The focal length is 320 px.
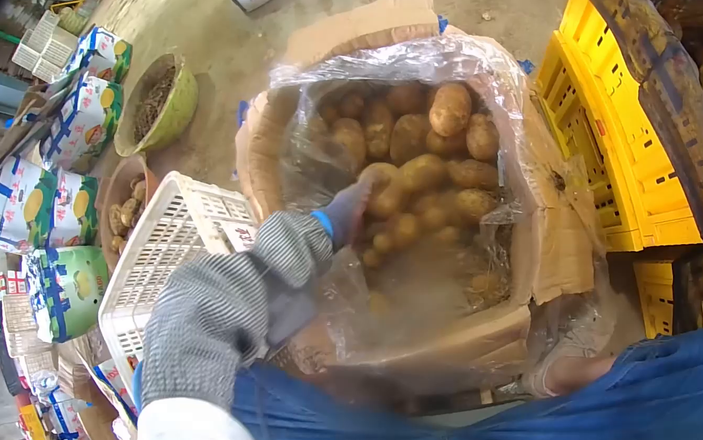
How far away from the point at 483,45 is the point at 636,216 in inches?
13.16

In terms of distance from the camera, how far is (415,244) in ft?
1.923

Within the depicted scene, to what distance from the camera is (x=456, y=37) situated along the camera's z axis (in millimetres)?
403

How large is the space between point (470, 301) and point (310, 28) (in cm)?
61.1

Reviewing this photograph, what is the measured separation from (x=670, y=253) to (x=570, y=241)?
241 millimetres

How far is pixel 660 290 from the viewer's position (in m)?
0.403

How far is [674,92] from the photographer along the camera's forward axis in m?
0.189

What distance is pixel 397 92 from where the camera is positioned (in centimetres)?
60.1

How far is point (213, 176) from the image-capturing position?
0.932 meters

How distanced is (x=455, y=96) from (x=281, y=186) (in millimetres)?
330

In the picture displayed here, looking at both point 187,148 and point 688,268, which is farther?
point 187,148

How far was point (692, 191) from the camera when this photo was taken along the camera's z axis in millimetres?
190

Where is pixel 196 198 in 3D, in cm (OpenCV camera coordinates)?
(-29.1, -4.6, 55.3)

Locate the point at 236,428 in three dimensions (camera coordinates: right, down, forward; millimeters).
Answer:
(-97, 150, 198)

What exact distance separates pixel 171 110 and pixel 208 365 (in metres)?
0.915

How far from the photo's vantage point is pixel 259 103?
533 mm

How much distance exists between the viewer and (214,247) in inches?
19.62

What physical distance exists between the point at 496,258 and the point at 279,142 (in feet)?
1.430

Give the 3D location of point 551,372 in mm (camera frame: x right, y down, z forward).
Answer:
(333, 261, 428)
